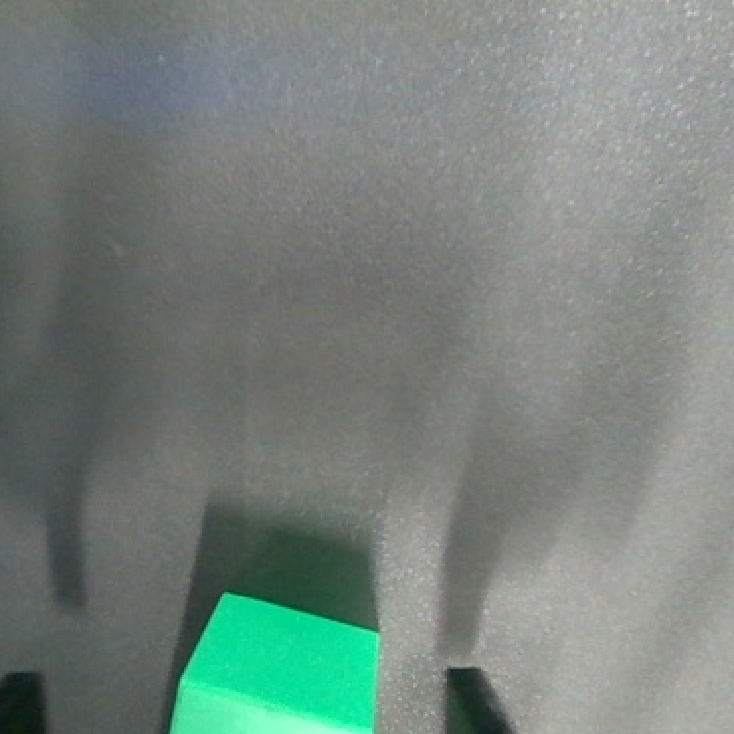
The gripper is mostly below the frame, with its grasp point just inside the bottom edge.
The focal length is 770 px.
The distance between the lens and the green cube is 13 centimetres.
